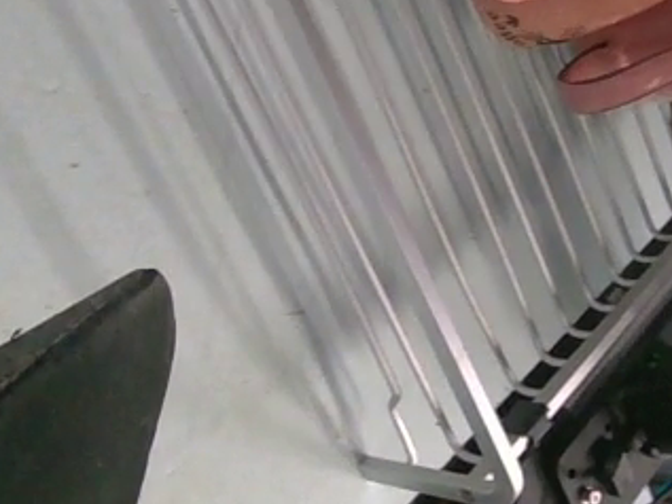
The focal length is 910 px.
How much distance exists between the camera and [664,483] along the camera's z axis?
571mm

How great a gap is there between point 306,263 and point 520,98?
6.68 inches

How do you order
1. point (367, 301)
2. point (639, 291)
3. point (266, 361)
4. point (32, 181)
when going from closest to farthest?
1. point (32, 181)
2. point (266, 361)
3. point (367, 301)
4. point (639, 291)

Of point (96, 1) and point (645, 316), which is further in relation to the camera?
point (645, 316)

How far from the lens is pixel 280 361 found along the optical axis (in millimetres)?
399

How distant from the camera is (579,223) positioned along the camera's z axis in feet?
1.727

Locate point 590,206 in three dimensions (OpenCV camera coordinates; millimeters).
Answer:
(153, -27, 532)

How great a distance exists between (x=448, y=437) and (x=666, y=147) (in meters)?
0.273

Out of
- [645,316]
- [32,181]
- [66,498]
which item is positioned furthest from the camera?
[645,316]

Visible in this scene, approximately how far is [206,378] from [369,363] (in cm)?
8.5

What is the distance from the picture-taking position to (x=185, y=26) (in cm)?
37.1

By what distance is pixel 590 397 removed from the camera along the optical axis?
514mm

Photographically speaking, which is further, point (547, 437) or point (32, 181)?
point (547, 437)

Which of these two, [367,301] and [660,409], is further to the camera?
[660,409]

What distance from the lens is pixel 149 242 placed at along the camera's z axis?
0.362 m

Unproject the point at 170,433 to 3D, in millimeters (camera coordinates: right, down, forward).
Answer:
(-63, 70, 368)

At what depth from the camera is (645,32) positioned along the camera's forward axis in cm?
41.3

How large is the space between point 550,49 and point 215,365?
271 mm

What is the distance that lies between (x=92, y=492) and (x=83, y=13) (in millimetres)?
261

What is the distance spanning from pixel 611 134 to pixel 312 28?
30.1cm

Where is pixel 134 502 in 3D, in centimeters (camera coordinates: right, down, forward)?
(-2.9, 3.7, 14.0)

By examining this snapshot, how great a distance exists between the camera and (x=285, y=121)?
400 mm

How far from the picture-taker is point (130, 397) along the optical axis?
0.448 feet
